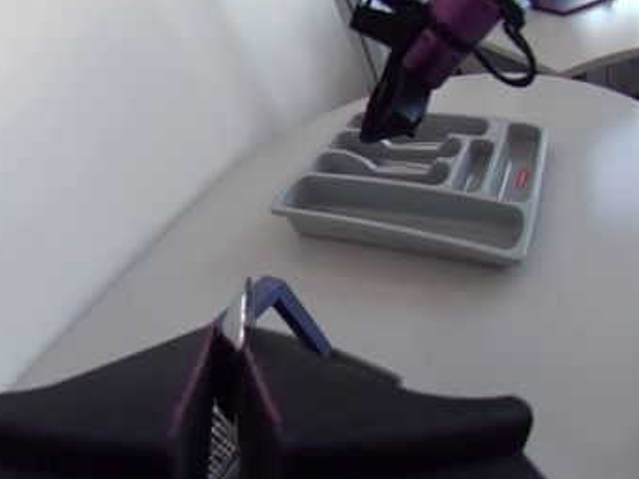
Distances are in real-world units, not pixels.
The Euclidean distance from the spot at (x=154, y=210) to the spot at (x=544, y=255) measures 67.1cm.
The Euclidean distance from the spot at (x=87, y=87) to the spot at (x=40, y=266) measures 32.7cm.
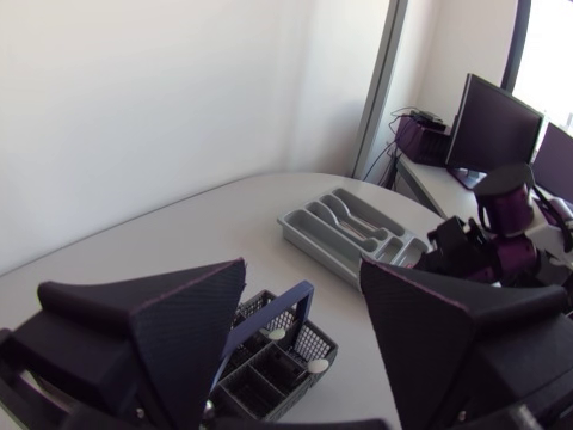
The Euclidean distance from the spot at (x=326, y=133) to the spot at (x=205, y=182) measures 62.3cm.
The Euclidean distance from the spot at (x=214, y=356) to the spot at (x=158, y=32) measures 64.9cm.
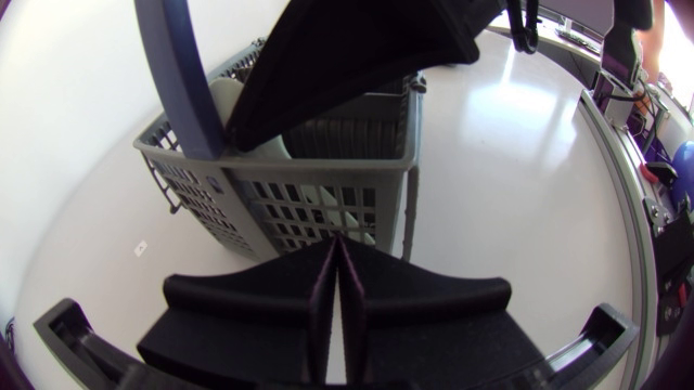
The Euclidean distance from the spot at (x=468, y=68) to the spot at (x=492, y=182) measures 29.4cm.
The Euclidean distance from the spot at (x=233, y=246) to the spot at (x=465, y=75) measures 42.9cm.
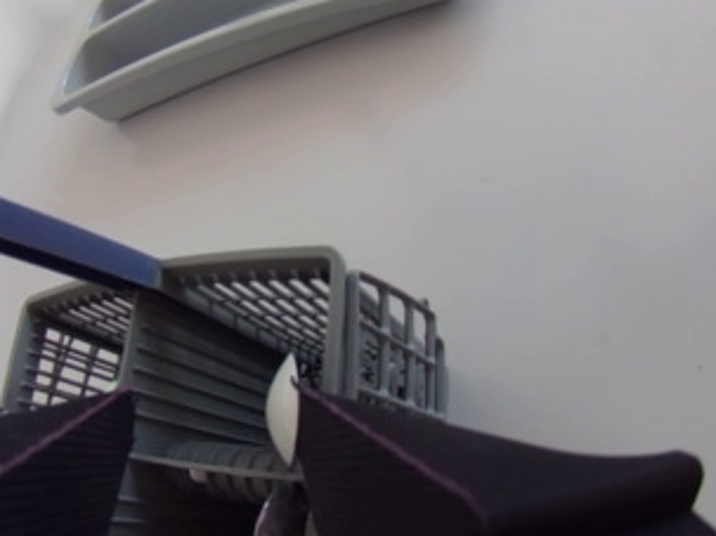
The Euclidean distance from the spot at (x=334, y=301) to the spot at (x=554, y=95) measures 19.2cm.
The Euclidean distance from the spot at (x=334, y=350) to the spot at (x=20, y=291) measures 40.2cm.
